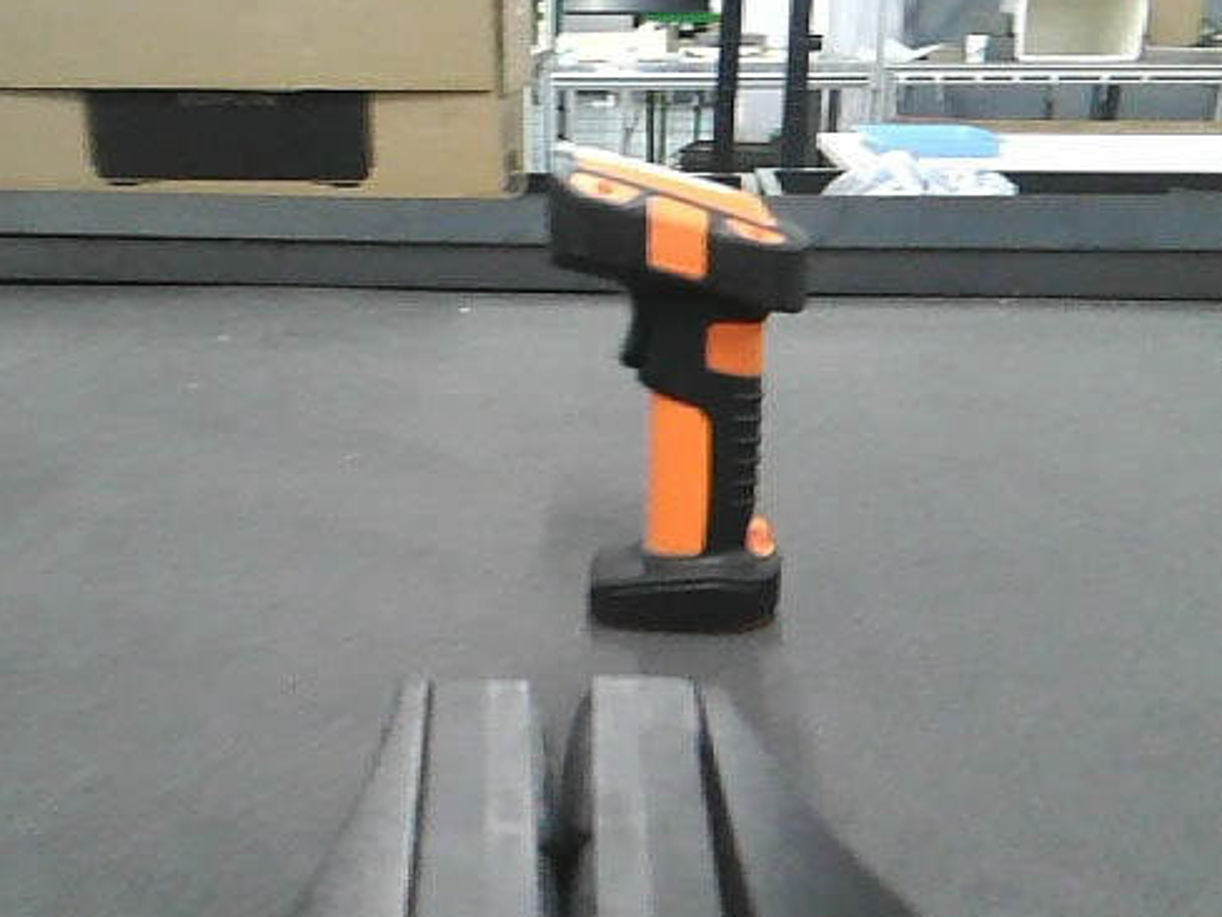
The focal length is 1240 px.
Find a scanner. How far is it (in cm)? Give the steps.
Pixel: (679, 409)
Edges: (678, 174), (678, 627)
Size in the image = 627 − 174 = 453 px
Actual size ≈ 17.5 cm
Distance from the camera = focal length × actual size / size in the image = 1240 × 17.5 / 453 = 47.9 cm
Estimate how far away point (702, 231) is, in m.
0.429
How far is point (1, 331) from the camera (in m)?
0.946
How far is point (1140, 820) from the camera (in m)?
0.381
